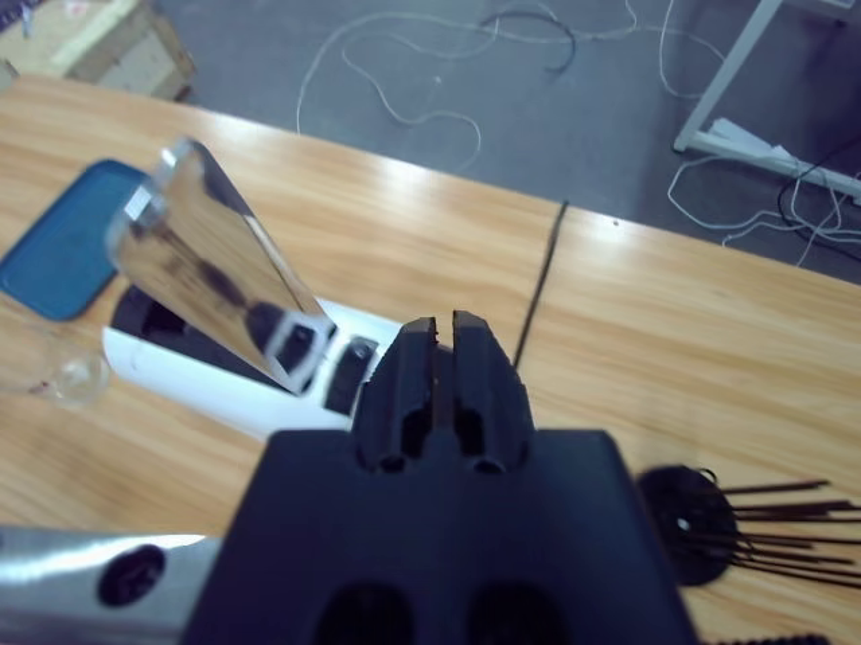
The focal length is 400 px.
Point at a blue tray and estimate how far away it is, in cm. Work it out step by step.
Pixel: (58, 268)
Edges: (24, 304), (144, 174)
Apparent size = √((144 - 24)² + (304 - 174)²) = 177 px
Real size ≈ 23.7 cm
Depth = focal length × real size / apparent size = 400 × 23.7 / 177 = 53.6 cm
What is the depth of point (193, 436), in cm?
44.5
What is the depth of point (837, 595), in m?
0.373
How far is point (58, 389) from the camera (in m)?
0.467
